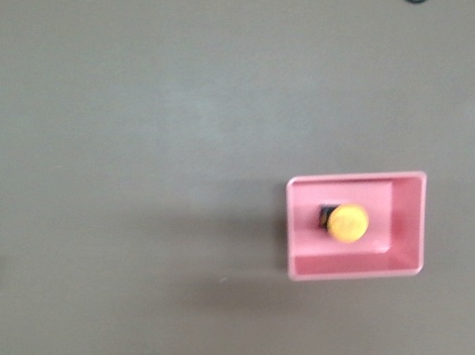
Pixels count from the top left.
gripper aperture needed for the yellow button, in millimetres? 41
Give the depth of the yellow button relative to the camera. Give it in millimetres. 387
